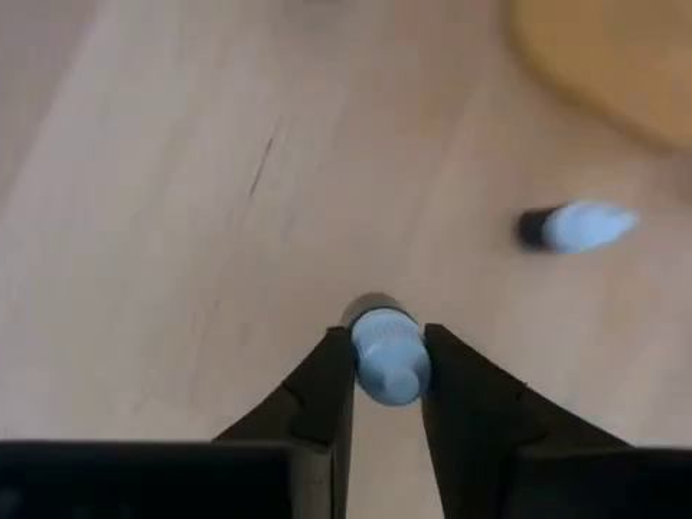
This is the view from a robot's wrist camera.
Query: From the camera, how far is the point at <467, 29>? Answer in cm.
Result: 20.3 cm
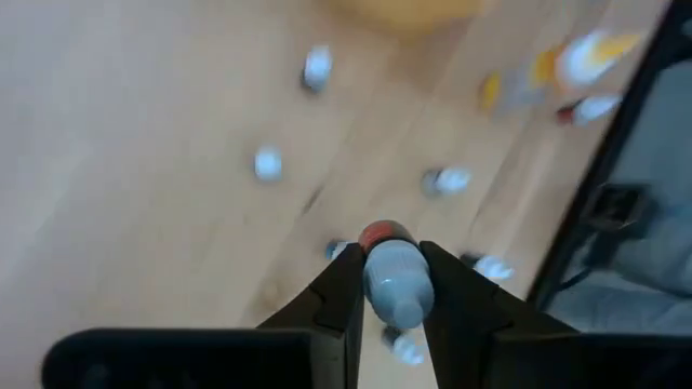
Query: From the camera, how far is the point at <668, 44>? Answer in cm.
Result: 37.9 cm
